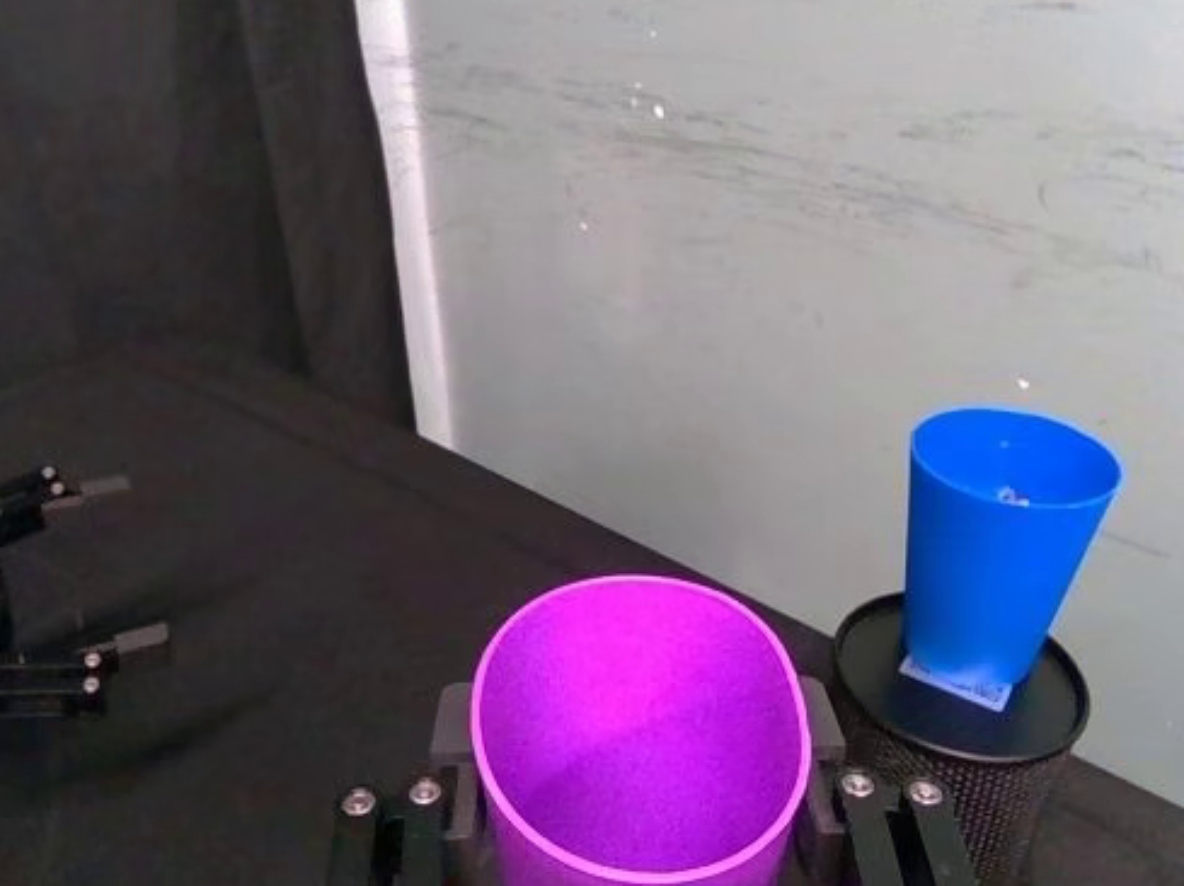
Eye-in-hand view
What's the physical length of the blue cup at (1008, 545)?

About 3.6 inches.

